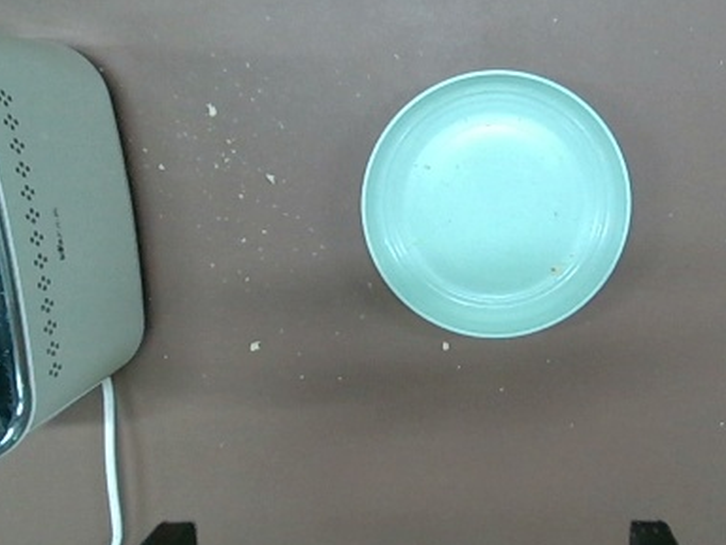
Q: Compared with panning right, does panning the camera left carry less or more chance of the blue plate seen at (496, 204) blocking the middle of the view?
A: Less.
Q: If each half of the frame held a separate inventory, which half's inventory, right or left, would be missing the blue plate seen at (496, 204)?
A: Left.
